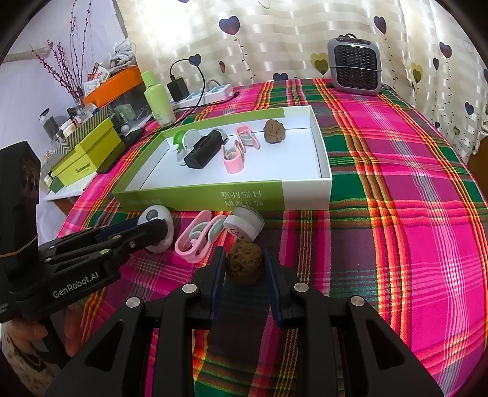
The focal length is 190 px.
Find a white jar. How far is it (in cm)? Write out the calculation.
Pixel: (244, 226)
Edge pixels: (230, 213), (259, 233)
Apparent span = √((259 − 230)² + (233 − 213)²) = 35 px
True span ≈ 2.6 cm
Distance from the camera = focal length × true span / apparent span = 190 × 2.6 / 35 = 14.1 cm
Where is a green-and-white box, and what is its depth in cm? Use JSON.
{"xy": [305, 195], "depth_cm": 13.7}
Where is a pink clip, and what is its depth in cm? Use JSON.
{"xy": [198, 238], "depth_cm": 14.1}
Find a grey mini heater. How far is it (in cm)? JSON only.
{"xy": [355, 66], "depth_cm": 24.9}
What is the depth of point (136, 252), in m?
0.170
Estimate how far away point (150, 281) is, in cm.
14.4
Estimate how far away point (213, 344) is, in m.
0.100
